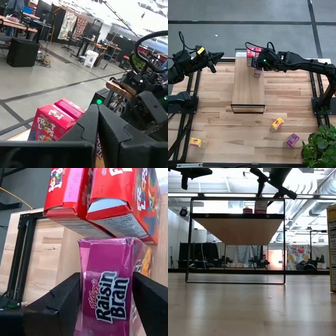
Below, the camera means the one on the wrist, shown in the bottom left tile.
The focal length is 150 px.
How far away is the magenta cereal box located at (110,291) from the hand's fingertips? 0.9 inches
